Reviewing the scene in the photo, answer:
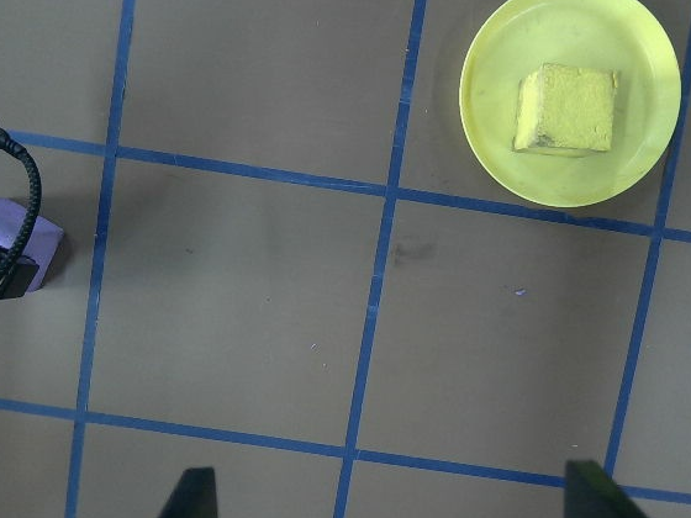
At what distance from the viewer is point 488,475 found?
51.9cm

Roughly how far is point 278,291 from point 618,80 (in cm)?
34.3

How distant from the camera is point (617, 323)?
507 millimetres

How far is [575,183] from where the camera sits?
0.489 metres

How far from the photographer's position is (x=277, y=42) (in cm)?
48.0

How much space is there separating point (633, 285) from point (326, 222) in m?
0.277

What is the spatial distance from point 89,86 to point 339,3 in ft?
0.729

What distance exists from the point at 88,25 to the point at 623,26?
447 millimetres

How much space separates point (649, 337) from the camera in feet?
1.667

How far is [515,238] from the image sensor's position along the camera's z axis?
49.8 cm

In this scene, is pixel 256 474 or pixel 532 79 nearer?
pixel 532 79

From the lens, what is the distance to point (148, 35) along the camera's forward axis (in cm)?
47.8

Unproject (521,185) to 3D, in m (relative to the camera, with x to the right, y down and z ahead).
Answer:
(0.149, -0.062, 0.486)

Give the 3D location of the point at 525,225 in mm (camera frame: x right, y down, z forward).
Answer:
(156, -30, 498)

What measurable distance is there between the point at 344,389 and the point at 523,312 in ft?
0.567

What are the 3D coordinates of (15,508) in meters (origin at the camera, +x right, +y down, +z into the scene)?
(-0.302, 0.228, 0.516)

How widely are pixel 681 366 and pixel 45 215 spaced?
0.577 m

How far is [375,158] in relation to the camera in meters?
0.490

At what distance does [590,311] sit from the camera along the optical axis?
0.505 metres
